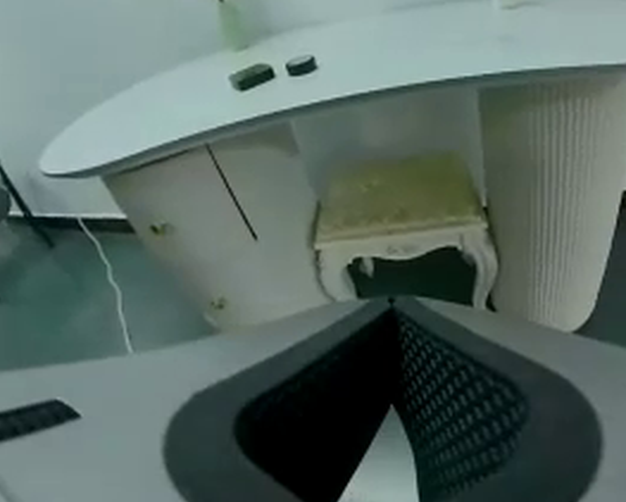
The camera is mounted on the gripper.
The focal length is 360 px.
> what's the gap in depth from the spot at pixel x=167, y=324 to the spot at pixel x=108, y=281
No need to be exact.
0.3 metres
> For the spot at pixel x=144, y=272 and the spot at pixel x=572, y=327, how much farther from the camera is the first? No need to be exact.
0.8 metres
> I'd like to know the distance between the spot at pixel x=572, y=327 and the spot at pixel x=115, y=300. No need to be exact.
1.7 metres
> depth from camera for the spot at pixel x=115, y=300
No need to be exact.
1.6 metres
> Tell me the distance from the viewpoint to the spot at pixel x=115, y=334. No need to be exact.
1.4 metres
